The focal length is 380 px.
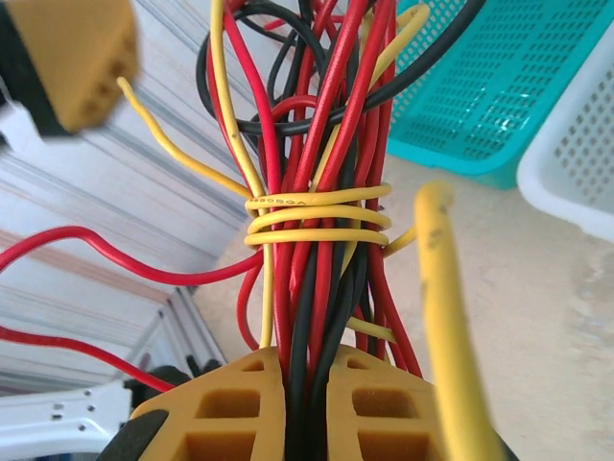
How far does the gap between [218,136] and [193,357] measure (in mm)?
380

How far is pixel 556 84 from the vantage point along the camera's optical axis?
0.30 metres

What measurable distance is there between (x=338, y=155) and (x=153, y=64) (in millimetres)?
600

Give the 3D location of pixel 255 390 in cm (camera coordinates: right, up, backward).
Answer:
(-0.9, -3.0, -7.1)

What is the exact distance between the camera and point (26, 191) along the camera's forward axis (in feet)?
1.83

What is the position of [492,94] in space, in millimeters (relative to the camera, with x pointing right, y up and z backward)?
(232, 164, -462)

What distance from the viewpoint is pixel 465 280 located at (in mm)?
390

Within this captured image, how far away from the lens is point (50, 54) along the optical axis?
6.32 inches

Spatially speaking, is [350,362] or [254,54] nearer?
[350,362]

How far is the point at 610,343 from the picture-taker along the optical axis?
295 millimetres

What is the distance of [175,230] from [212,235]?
7.5cm

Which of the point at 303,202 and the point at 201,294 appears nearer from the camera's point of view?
the point at 303,202

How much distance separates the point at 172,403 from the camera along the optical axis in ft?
0.22

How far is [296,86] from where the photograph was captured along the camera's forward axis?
102 mm

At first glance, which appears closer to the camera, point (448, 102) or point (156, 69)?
point (448, 102)

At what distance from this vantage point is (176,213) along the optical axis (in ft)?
2.27

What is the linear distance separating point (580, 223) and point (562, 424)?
0.16 meters
